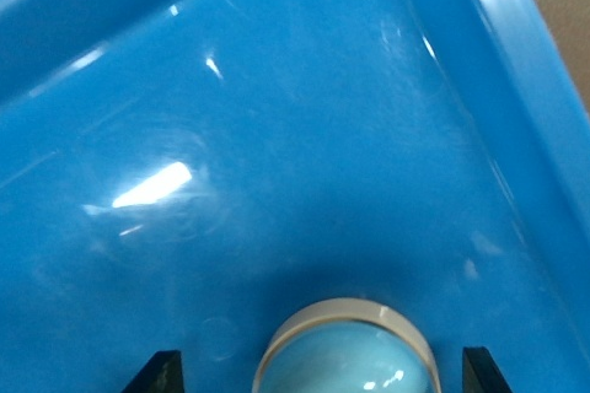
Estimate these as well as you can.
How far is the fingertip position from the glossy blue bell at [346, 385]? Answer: 0.028 meters
